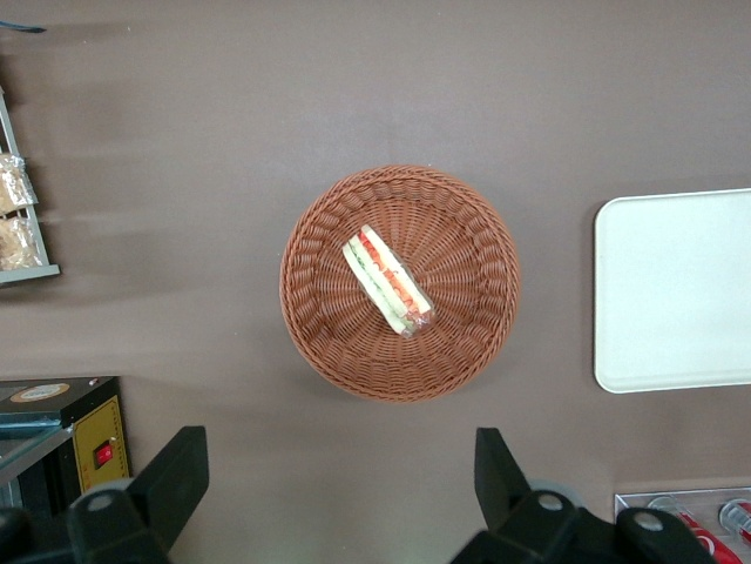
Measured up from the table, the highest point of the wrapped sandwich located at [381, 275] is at 130 millimetres.
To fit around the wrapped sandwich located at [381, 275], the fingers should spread 53 millimetres.
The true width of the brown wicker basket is 290 millimetres.
